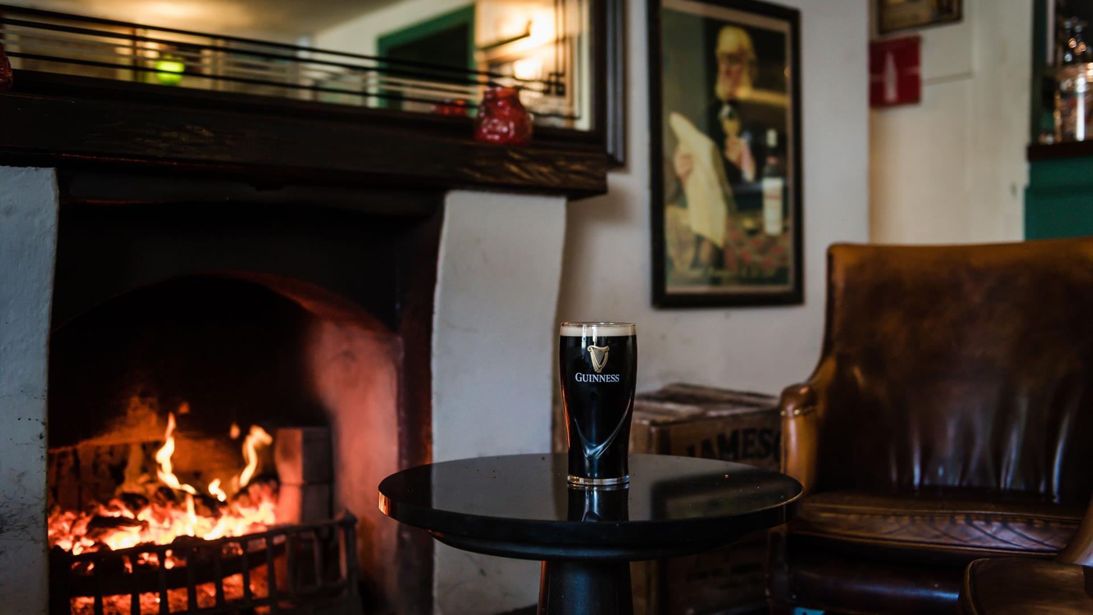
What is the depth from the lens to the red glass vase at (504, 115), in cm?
211.5
